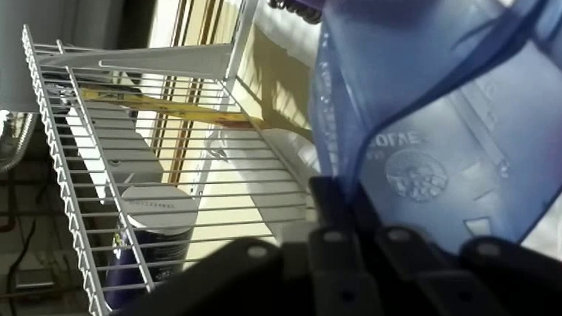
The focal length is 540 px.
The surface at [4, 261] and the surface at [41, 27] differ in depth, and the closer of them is the surface at [41, 27].
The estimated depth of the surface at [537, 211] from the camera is 0.169 metres.
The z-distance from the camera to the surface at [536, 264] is 0.120 metres.
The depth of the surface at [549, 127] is 0.164 metres.
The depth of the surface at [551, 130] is 0.164 metres.
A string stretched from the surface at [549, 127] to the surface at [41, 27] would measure 1.161 metres.
